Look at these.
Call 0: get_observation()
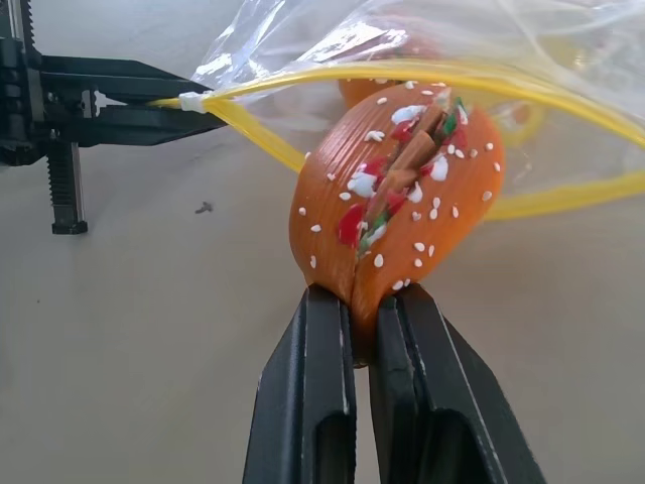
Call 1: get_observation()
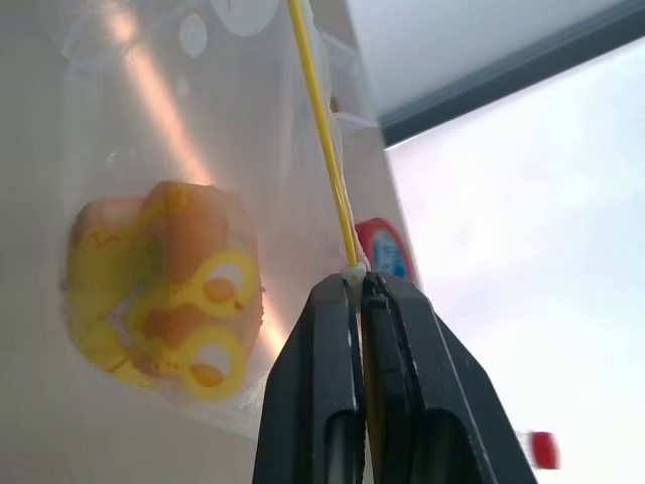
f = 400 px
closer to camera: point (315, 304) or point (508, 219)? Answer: Point (315, 304)
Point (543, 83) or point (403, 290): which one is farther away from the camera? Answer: Point (543, 83)
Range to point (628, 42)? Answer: Around 0.713m
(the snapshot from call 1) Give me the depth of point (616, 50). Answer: Around 0.692m
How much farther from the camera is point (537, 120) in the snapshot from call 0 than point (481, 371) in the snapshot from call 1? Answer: 0.073m
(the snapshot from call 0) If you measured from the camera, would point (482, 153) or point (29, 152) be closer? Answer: Point (482, 153)
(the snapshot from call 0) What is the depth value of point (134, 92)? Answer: Around 0.160m
